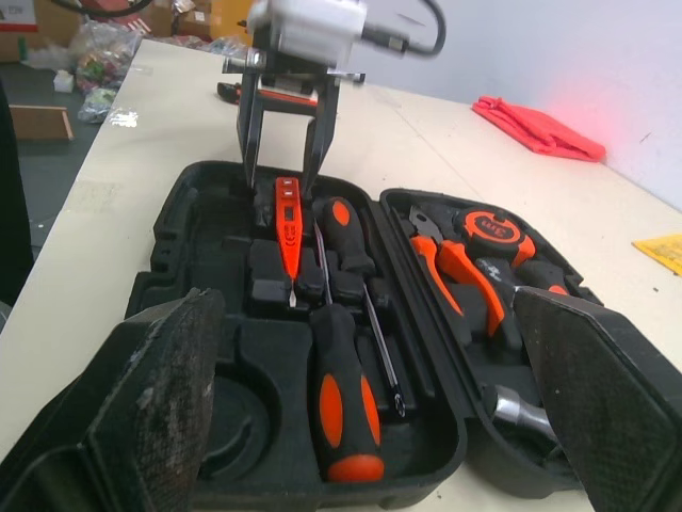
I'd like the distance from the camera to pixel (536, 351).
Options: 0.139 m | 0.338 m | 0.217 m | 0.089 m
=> 0.089 m
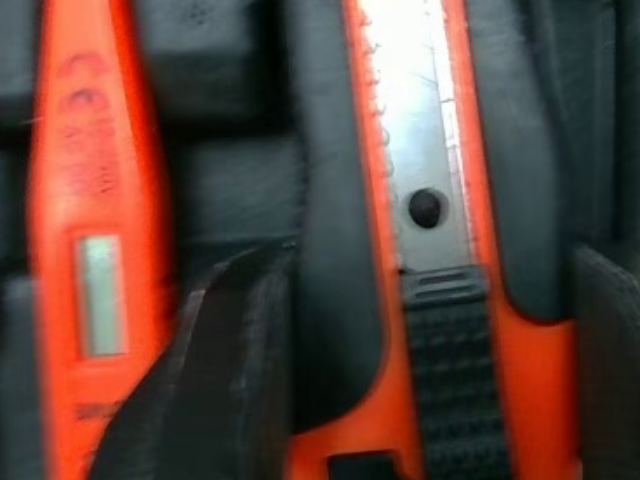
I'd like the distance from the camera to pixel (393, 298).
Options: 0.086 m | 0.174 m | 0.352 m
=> 0.086 m
